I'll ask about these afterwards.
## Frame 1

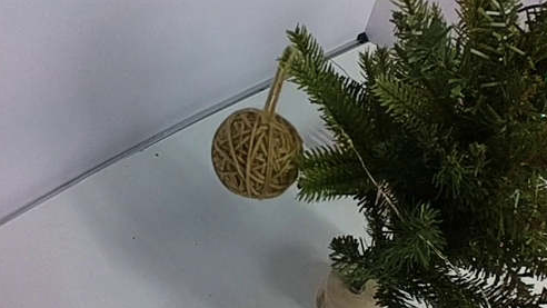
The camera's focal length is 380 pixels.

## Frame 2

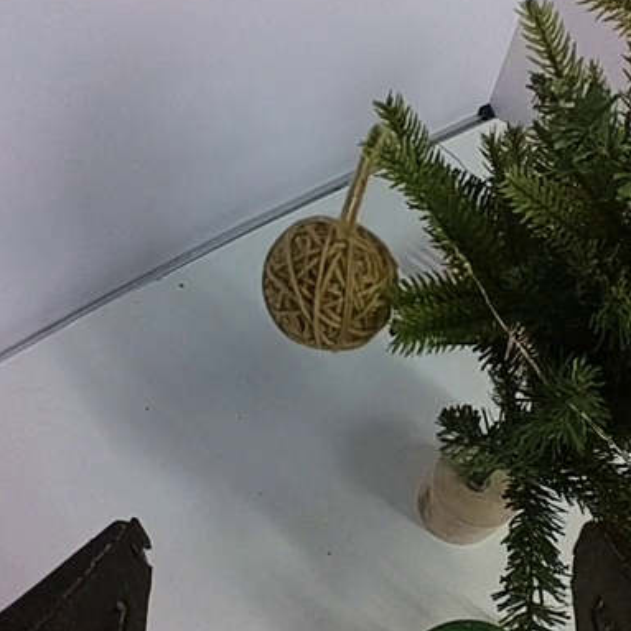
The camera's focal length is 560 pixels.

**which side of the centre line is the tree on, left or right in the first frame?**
right

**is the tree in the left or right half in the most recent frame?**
right

